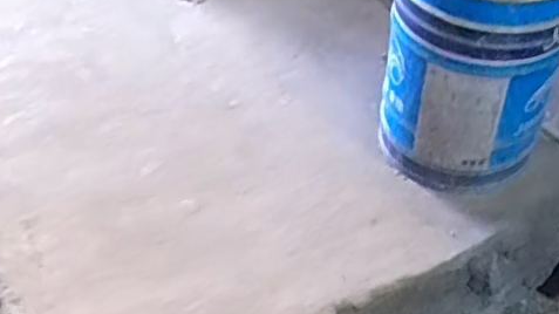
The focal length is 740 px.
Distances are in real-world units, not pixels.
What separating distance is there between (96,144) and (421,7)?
1.967 feet

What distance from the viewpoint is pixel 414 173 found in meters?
1.234

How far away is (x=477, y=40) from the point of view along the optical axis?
103.3 cm

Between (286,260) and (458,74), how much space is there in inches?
14.96

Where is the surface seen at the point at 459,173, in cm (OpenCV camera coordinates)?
(29.9, 2.7, 119.2)

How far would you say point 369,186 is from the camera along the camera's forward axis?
1228 millimetres

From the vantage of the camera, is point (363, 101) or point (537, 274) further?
point (363, 101)

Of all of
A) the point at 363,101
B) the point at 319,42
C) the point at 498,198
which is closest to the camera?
the point at 498,198

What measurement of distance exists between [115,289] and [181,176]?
252 millimetres

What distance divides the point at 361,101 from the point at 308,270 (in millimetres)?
404

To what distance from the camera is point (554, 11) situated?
1016mm

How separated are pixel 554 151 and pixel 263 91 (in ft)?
1.811

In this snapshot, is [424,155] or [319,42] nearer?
[424,155]

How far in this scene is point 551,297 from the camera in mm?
1315

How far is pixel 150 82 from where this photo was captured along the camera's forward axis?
1.437 metres

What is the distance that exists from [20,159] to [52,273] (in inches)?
10.66

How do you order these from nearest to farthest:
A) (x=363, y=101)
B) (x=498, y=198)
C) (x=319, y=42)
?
(x=498, y=198)
(x=363, y=101)
(x=319, y=42)

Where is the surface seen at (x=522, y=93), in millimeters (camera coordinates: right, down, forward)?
(364, -96, 1085)

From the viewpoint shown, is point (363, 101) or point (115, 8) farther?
point (115, 8)

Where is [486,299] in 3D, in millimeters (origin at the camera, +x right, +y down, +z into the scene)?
(348, 237, 1185)

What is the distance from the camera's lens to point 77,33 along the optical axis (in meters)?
1.570

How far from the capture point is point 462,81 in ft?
3.573
